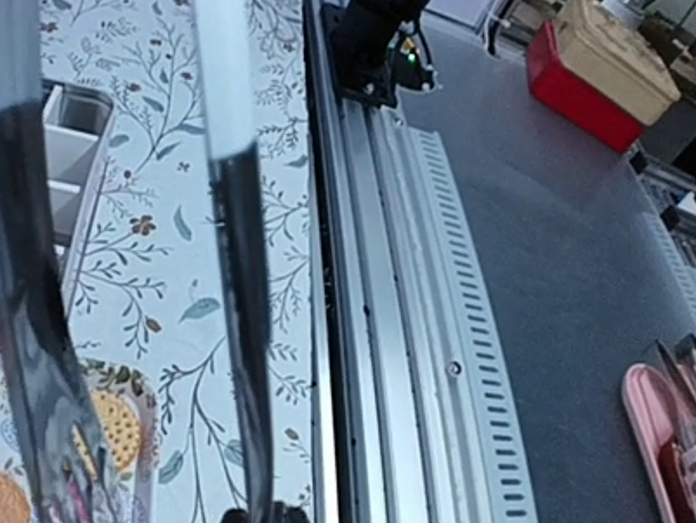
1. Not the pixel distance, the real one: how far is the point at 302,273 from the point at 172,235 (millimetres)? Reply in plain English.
distance from the point at 302,273 to the point at 172,235 is roughly 93 mm
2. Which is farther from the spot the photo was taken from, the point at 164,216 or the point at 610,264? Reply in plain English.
Out of the point at 164,216 and the point at 610,264, the one further from the camera is the point at 610,264.
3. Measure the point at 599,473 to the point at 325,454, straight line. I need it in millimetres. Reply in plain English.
The distance from the point at 599,473 to the point at 325,454 is 225 mm.
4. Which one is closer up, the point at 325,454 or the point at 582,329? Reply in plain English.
Checking the point at 325,454 against the point at 582,329, the one with less depth is the point at 325,454.
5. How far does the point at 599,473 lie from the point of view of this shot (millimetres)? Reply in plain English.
In this image, the depth of the point at 599,473 is roughly 413 mm.
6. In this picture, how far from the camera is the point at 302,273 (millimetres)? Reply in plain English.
The depth at the point at 302,273 is 411 mm.
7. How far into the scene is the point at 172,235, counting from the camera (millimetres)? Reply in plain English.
The point at 172,235 appears at a camera distance of 384 mm.
